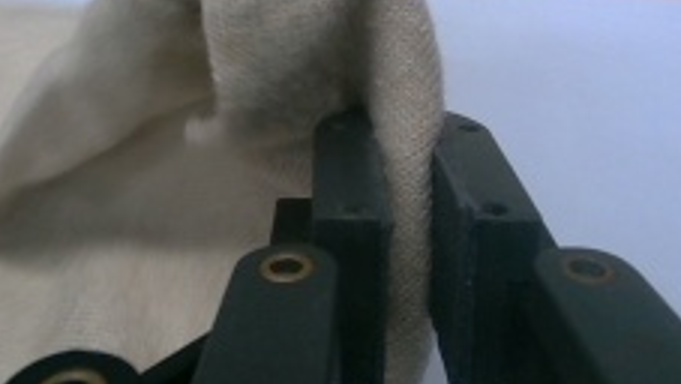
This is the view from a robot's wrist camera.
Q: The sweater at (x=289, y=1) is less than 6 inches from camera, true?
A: Yes.
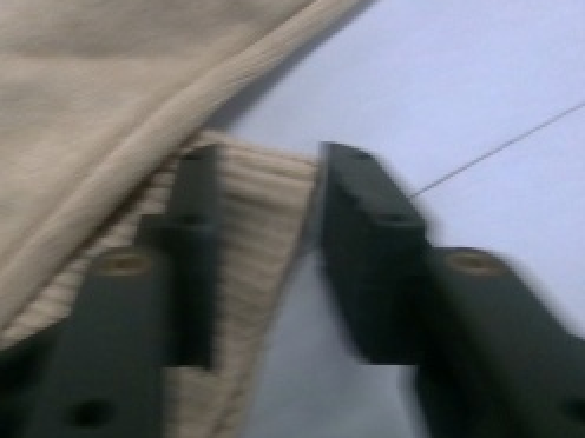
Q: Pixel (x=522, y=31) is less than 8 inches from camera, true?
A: Yes.
